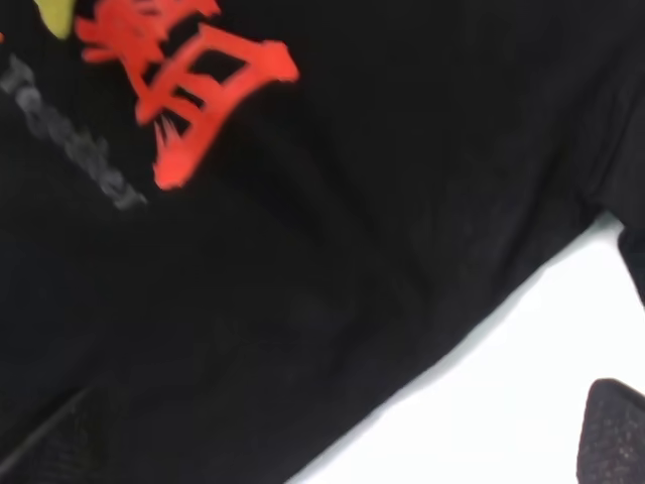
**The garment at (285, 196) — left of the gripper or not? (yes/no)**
yes

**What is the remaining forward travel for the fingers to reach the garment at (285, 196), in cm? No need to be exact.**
Looks like 10cm.

